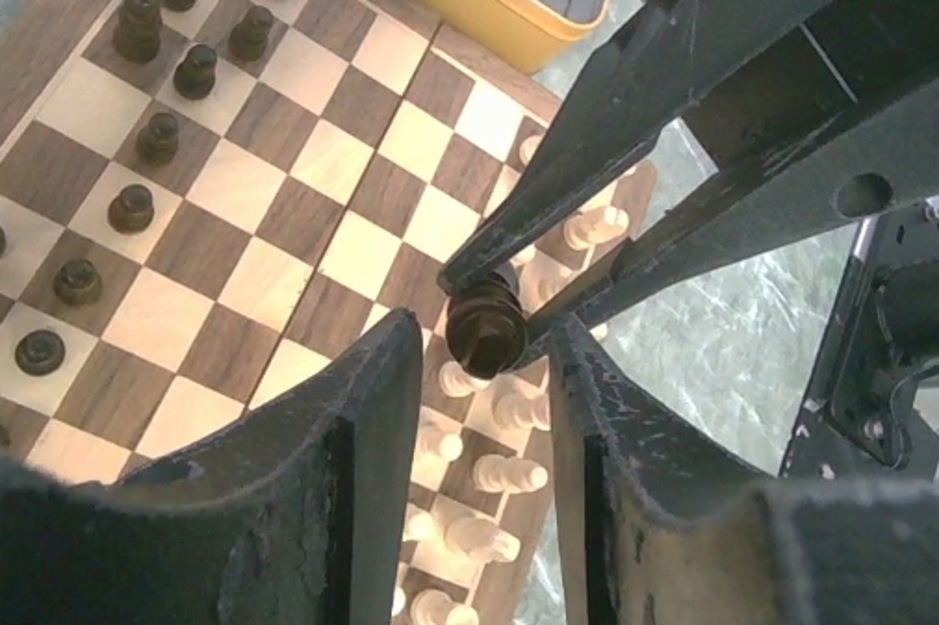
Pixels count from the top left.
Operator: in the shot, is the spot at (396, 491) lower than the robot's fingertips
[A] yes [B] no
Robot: A
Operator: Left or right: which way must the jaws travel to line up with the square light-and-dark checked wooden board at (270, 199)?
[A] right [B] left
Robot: B
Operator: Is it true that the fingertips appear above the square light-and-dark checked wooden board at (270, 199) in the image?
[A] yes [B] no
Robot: B
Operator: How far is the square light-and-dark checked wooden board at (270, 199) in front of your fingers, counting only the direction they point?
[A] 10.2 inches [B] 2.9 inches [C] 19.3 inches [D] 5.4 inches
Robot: D
